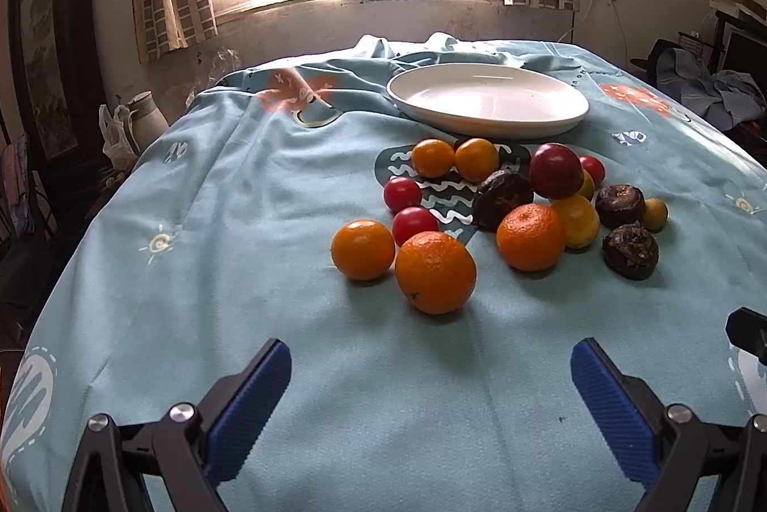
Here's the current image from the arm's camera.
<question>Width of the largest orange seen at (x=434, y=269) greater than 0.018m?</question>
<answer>yes</answer>
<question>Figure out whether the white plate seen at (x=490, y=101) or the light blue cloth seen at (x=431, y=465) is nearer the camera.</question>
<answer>The light blue cloth sits closer.</answer>
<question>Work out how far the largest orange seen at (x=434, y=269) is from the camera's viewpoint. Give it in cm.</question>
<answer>Looks like 17.3cm.</answer>
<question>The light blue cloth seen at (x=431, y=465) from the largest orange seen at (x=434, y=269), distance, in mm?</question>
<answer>Approximately 94mm.</answer>
